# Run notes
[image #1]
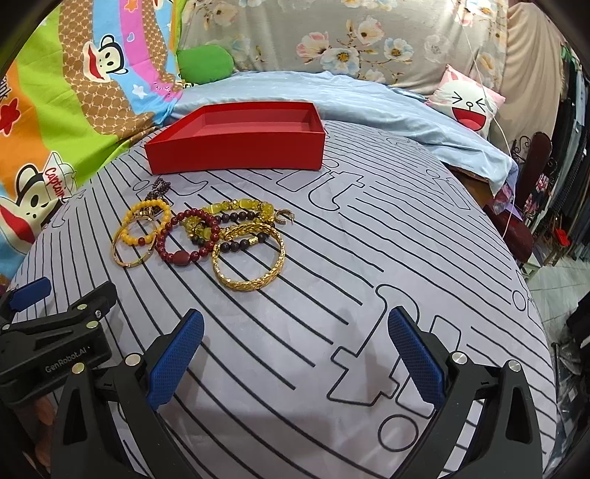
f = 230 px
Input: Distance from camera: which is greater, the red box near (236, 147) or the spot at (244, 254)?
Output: The red box near (236, 147).
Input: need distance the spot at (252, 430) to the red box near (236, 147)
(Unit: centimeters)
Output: 27.6 cm.
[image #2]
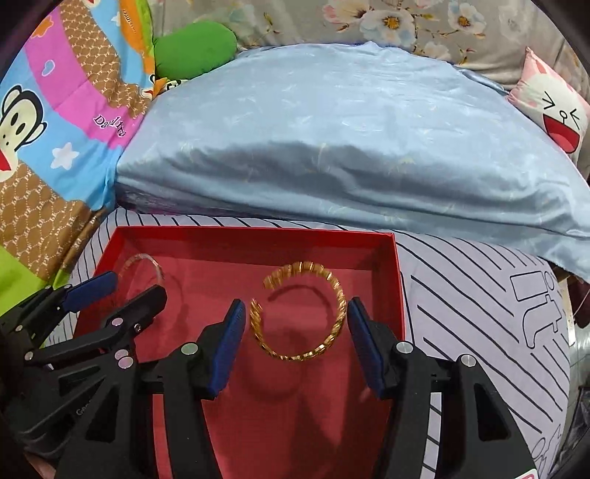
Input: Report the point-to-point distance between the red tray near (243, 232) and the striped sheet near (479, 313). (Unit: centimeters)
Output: 20.1 cm.
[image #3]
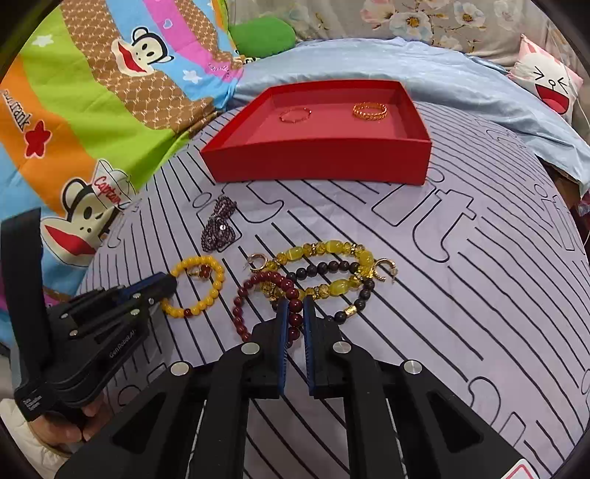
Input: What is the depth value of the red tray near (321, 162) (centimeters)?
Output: 20.5 cm.
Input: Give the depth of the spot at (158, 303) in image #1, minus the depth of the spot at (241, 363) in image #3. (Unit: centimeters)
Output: 7.6 cm.
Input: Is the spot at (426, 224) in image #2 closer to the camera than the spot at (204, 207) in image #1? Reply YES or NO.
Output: NO.
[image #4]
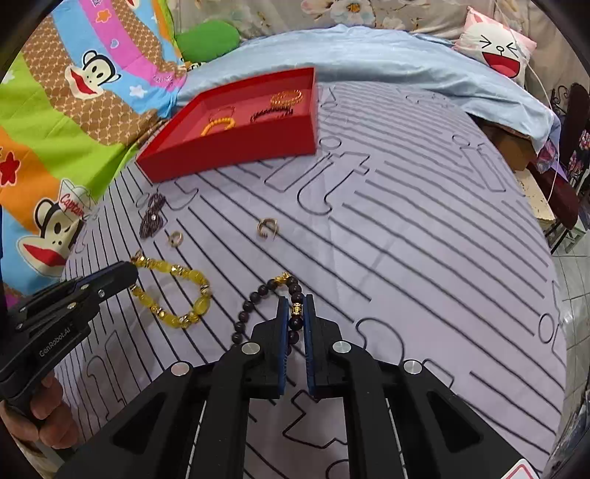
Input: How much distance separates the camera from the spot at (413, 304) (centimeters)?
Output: 13.5 cm.
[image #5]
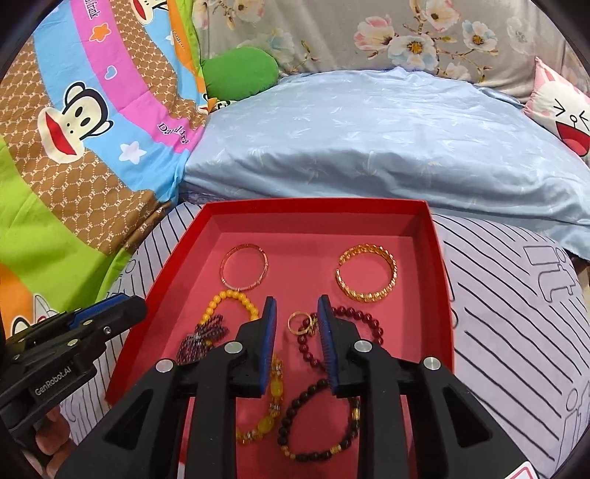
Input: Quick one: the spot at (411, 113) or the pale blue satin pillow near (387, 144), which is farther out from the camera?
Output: The spot at (411, 113).
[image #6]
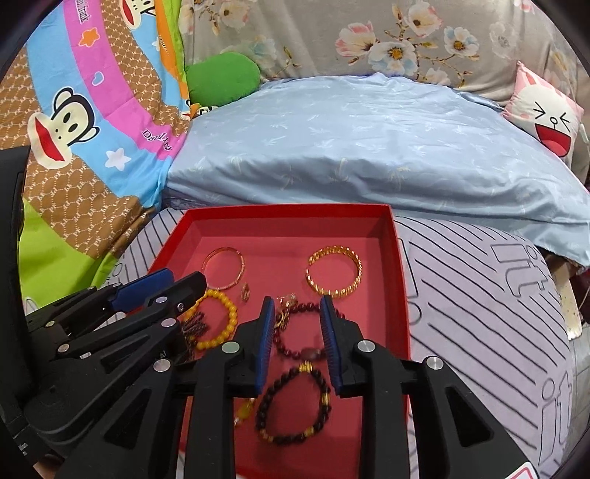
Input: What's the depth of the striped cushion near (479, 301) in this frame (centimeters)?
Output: 17.0 cm.
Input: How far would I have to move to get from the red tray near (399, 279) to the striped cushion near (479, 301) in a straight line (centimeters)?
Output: 10.9 cm.
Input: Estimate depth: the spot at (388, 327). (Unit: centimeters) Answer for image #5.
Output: 16.3 cm.
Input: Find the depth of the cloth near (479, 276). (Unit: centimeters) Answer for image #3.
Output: 13.3 cm.
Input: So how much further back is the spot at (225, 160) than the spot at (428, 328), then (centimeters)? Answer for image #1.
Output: 12.9 cm.
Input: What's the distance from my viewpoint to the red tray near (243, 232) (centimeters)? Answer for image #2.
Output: 15.7 cm.
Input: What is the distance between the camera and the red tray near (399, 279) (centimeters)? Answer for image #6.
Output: 16.2 cm.
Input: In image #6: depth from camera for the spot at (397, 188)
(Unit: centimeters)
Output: 31.7 cm.
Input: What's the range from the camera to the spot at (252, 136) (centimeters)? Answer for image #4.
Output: 21.3 cm.
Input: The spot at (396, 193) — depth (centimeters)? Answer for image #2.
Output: 24.8 cm.
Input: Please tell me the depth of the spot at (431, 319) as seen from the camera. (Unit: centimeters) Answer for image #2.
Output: 14.5 cm.
